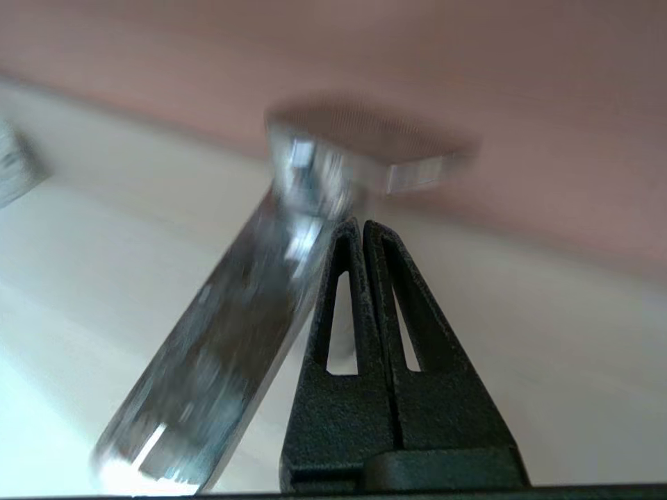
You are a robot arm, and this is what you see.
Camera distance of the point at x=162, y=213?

0.368 meters

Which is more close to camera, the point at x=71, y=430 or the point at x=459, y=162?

the point at x=459, y=162

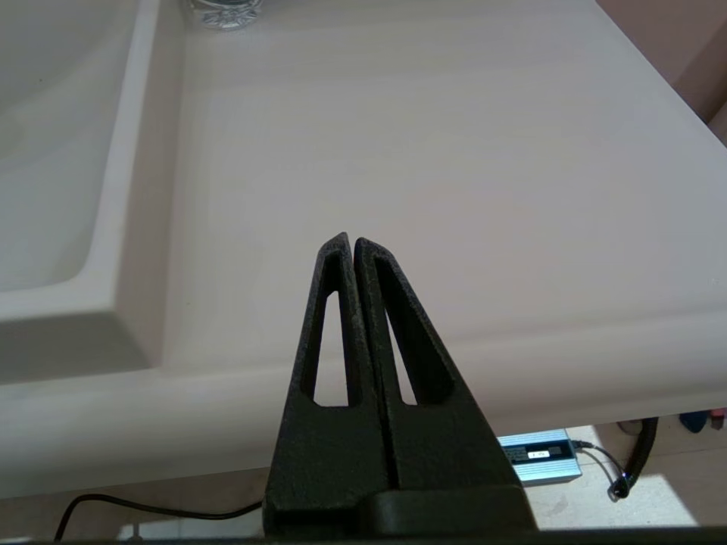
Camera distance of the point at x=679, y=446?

1.070 meters

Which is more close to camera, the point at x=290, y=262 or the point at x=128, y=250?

the point at x=128, y=250

